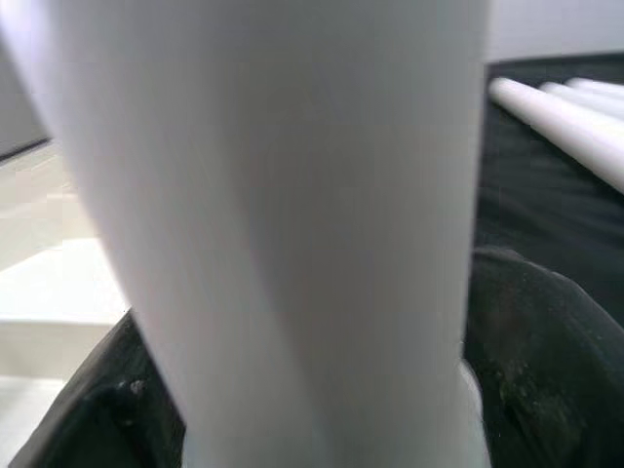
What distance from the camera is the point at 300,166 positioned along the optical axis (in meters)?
0.043

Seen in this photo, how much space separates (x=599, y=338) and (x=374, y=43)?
0.048 meters

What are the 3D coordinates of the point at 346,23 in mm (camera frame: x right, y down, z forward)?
(3, -20, 39)

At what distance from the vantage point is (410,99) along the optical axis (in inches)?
1.69

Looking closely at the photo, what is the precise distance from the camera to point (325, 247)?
4.6 centimetres

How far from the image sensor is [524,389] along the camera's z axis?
0.058m

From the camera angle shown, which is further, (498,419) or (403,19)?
(498,419)

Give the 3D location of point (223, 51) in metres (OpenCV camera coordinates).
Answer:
(-0.009, -0.018, 0.040)

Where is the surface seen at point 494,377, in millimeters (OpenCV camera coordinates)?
(28, 23, 60)

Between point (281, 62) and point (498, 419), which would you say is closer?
point (281, 62)

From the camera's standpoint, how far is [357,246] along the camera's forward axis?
0.046m

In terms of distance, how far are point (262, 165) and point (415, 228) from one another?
0.020 m

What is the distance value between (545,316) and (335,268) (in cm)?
3.3

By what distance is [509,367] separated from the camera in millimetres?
59

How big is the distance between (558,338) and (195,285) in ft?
0.166

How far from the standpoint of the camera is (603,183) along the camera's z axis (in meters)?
0.236

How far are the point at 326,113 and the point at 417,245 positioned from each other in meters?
0.020

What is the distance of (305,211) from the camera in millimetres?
45

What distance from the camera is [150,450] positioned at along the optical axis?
58 millimetres

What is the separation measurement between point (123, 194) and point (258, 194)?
0.058 ft
